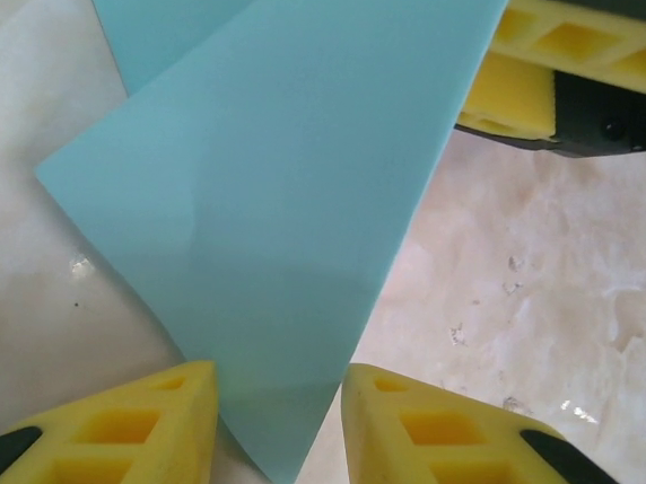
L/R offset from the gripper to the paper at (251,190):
0.6 cm to the left
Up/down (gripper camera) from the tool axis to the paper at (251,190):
Up
